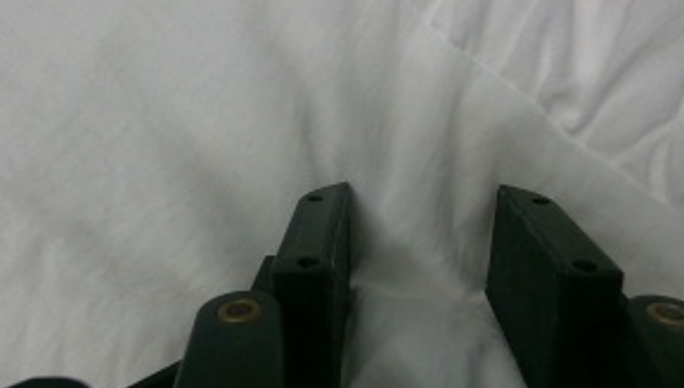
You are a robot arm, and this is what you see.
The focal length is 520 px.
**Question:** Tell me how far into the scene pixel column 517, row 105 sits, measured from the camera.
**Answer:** Somewhere near 12.9 cm.

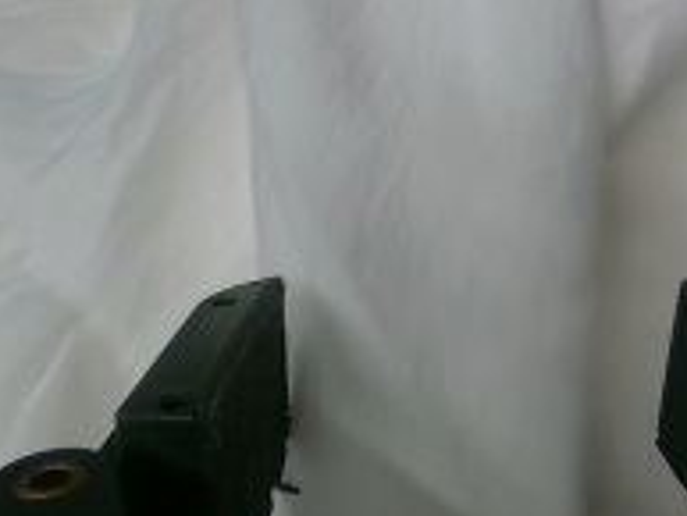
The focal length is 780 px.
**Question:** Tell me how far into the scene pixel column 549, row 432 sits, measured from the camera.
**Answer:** Somewhere near 14.6 cm.

